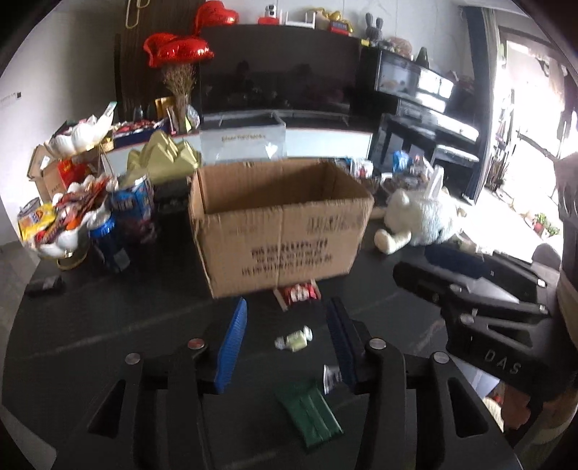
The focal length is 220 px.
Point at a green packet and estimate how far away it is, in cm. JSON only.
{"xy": [311, 412], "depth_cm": 20.3}
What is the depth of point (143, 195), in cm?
34.7
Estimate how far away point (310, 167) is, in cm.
37.6
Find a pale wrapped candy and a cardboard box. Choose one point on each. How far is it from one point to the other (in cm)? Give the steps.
Pale wrapped candy: pixel (293, 339), depth: about 27.6 cm
Cardboard box: pixel (278, 231), depth: about 26.3 cm
Difference in the image plane: about 14.1 cm
Depth difference = 27.6 - 26.3 = 1.3 cm
Distance = sqrt(difference in the image plane^2 + depth difference^2) = sqrt(14.1^2 + 1.3^2) = 14.2 cm
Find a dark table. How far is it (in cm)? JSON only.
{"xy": [108, 325], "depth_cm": 25.9}
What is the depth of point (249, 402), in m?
0.217
